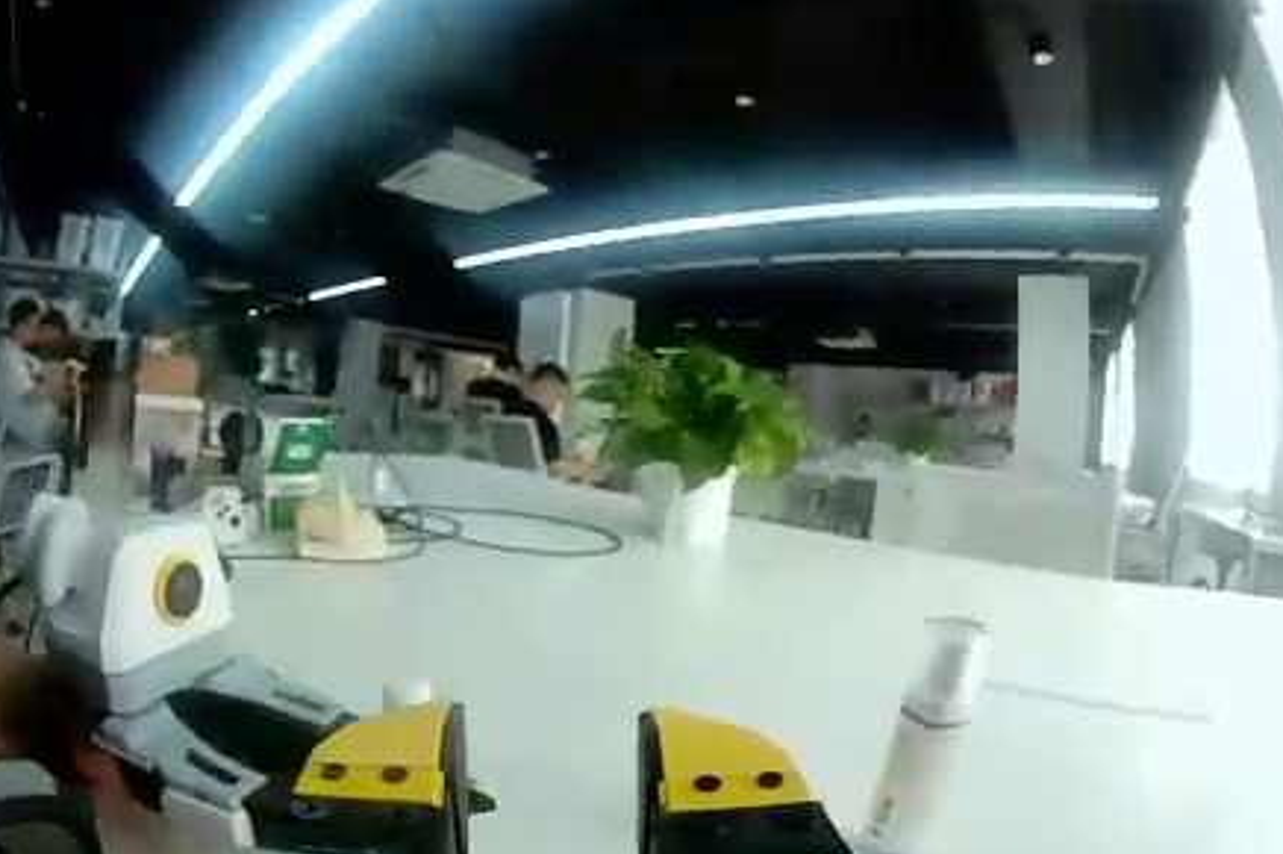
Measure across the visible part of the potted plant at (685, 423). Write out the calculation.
True span ≈ 25.3 cm
Opposite edges: (617, 359), (737, 472)
Apparent span = √((737 - 617)² + (472 - 359)²) = 165 px
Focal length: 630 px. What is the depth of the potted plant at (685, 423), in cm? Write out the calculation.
Depth = focal length · true span / apparent span = 630 · 25.3 / 165 = 96.6 cm
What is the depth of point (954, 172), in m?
3.006
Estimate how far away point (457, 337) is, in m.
5.523
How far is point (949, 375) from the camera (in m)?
4.751
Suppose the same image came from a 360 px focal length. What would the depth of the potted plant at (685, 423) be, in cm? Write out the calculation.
Depth = focal length · true span / apparent span = 360 · 25.3 / 165 = 55.2 cm
